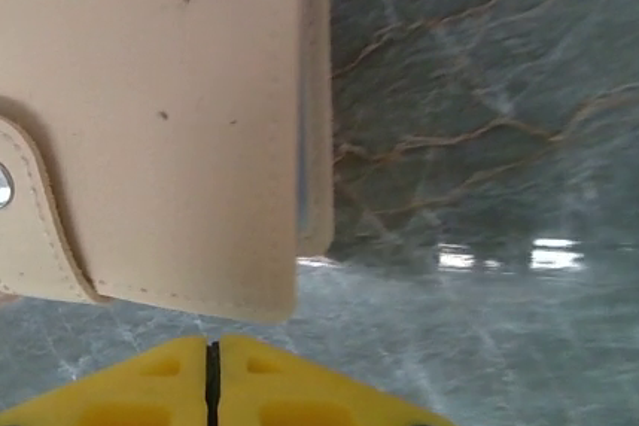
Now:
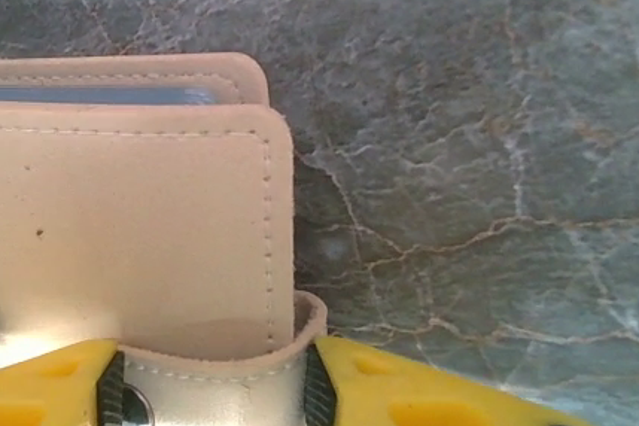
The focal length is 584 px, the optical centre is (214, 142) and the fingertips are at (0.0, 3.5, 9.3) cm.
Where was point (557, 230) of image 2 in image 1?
[427, 30]
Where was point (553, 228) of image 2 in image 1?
[423, 29]
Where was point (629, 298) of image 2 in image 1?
[498, 83]
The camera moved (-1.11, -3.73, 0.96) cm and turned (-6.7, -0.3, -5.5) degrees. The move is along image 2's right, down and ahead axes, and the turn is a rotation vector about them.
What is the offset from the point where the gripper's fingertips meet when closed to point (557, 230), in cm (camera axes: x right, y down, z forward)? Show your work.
Match in image 1: (427, 30)
Lens distortion: small
With the camera's turn undone = (427, 30) rotated by (6.7, 0.3, 5.5) degrees = (450, -21)
Parallax in y = -21 - 230 = -251 px
Pixels from centre = -21 - 142 = -163 px
Depth = (focal length · move down - pixels from centre · move ahead) / parallax = (584 · (-3.73) - (-163) · 0.96) / (-251) = (-2178.32 - (-156.48)) / (-251) = -2021.84 / (-251) = 8.1 cm
Right of the camera = (x - centre x) · depth / focal length = (557 - 214) · 8.1 / 584 = 4.8 cm
Down from the camera = (y - centre y) · depth / focal length = (230 - 142) · 8.1 / 584 = 1.2 cm
From the fingertips = (right, down, depth) - fingertips = (4.8, 1.2, 8.1) - (0.0, 3.5, 9.3) = (4.8, -2.3, -1.2) cm
Is that point where the fingertips would close? no
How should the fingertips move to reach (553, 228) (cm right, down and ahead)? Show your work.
Match in image 1: (423, 29)
Lens distortion: small
With the camera's turn undone = (423, 29) rotated by (6.7, 0.3, 5.5) degrees = (446, -22)
Parallax in y = -22 - 228 = -250 px
Pixels from centre = -22 - 142 = -164 px
Depth = (focal length · move down - pixels from centre · move ahead) / parallax = (584 · (-3.73) - (-164) · 0.96) / (-250) = (-2178.32 - (-157.44)) / (-250) = -2020.88 / (-250) = 8.1 cm
Right of the camera = (x - centre x) · depth / focal length = (553 - 214) · 8.1 / 584 = 4.7 cm
Down from the camera = (y - centre y) · depth / focal length = (228 - 142) · 8.1 / 584 = 1.2 cm
From the fingertips = (right, down, depth) - fingertips = (4.7, 1.2, 8.1) - (0.0, 3.5, 9.3) = (4.7, -2.3, -1.2) cm
Is that point where the fingertips would close? no
